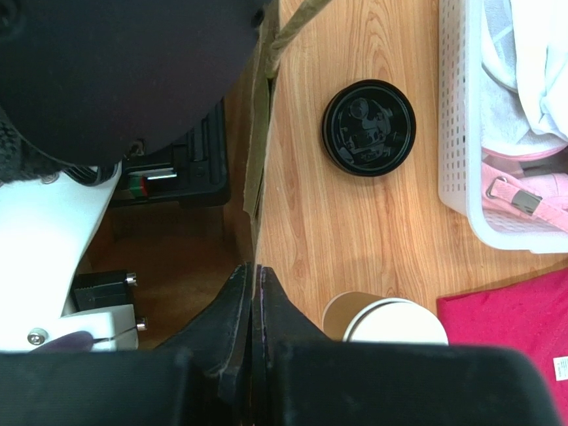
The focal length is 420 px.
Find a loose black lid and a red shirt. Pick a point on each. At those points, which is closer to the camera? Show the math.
Loose black lid: at (368, 128), depth ≈ 41.4 cm
Red shirt: at (546, 337), depth ≈ 46.3 cm
Comparison: 41.4 < 46.3
Closer: loose black lid
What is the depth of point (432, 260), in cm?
45.6
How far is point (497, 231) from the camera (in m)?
0.35
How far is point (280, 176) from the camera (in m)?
0.42
